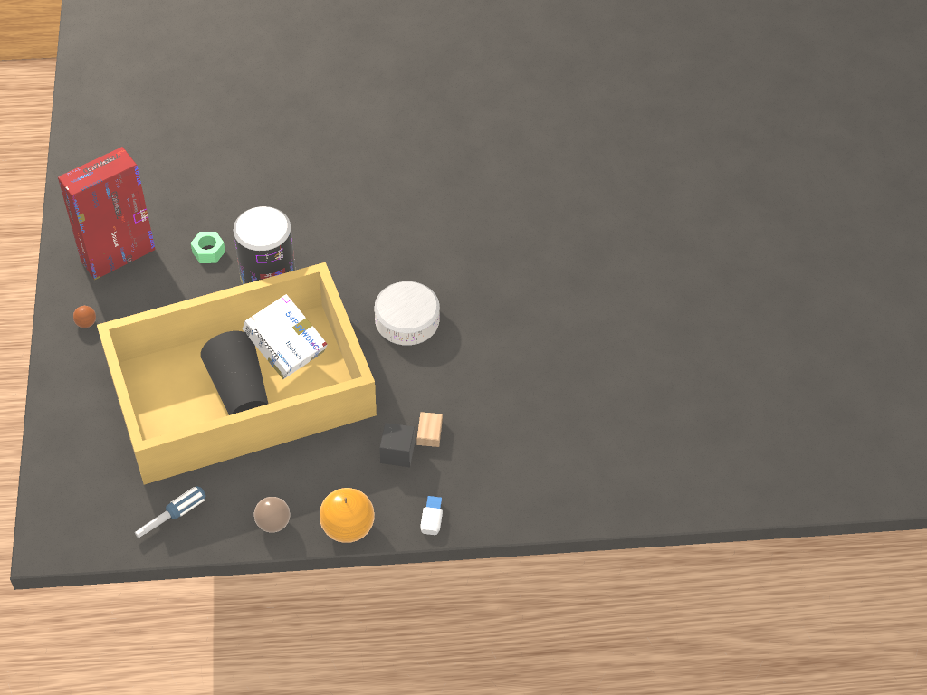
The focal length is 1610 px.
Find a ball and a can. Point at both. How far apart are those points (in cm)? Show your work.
Ball: pixel (84, 317), depth ≈ 208.2 cm
Can: pixel (263, 243), depth ≈ 205.1 cm
Gap in the image plane ≈ 25.4 cm
Depth gap = 208.2 − 205.1 = 3.1 cm
Total distance = √(gap in the image plane² + depth gap²) = √(25.4² + 3.1²) = 25.6 cm
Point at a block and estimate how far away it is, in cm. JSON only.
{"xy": [429, 429], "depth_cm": 200.0}
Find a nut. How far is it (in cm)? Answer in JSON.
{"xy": [206, 241], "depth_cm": 218.2}
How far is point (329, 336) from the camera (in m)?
2.100
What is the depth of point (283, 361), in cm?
199.9
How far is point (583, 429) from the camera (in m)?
2.025
